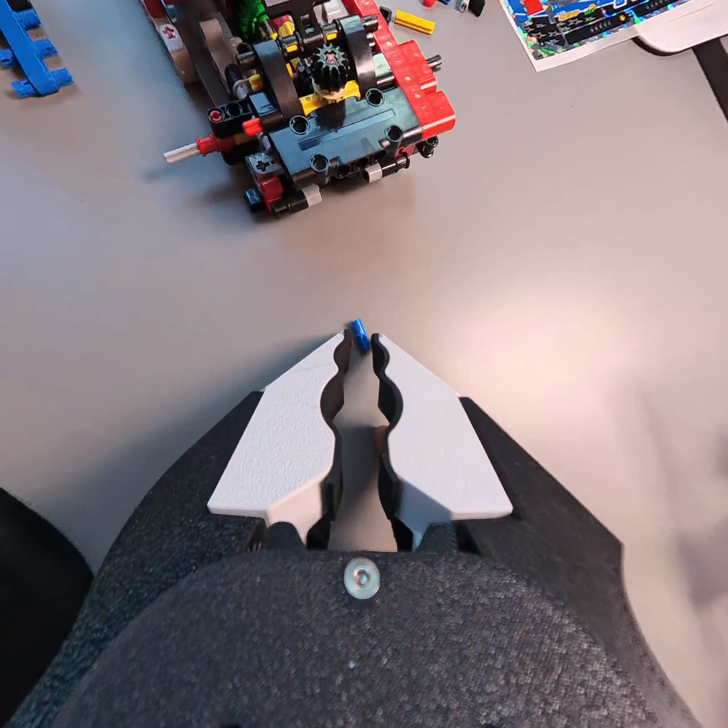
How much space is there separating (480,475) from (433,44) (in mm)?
243

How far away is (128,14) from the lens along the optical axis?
6.10 inches

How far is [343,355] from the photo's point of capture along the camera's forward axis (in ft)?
0.398

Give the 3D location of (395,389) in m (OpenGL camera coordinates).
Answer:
(0.010, -0.008, -0.098)

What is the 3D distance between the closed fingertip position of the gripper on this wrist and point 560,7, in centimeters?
25.6

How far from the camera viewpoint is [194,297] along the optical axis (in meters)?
0.146

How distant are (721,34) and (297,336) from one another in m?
0.364

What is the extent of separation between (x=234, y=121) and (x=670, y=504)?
11.68 inches

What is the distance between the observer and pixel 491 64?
18.6 centimetres

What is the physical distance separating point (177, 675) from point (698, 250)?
30.7 centimetres

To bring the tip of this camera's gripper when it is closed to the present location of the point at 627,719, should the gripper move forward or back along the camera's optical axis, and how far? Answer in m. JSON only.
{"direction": "back", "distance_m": 0.116}

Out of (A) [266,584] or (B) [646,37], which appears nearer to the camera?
(A) [266,584]

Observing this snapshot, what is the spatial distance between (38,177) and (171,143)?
0.060 m

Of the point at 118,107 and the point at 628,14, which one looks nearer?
the point at 118,107

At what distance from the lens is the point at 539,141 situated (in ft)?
0.611

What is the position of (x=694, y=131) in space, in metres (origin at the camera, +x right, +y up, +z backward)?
(0.223, 0.157, -0.206)

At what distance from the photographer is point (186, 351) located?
5.63 inches

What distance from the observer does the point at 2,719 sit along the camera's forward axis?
0.104 meters

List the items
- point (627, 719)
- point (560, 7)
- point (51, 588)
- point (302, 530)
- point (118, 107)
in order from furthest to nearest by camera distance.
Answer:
point (560, 7) → point (118, 107) → point (51, 588) → point (302, 530) → point (627, 719)

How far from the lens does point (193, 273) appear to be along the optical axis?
0.147m

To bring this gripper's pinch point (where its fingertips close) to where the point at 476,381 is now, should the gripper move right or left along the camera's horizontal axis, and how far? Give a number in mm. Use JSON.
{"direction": "right", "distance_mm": 60}

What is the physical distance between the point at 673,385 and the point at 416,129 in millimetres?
205

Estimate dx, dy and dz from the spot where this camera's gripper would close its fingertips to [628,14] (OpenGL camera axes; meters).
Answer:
(0.175, 0.217, -0.050)

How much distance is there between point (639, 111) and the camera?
20.1cm

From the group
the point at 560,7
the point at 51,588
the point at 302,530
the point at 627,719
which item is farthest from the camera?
the point at 560,7

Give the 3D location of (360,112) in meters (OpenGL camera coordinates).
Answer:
(-0.002, 0.097, -0.118)
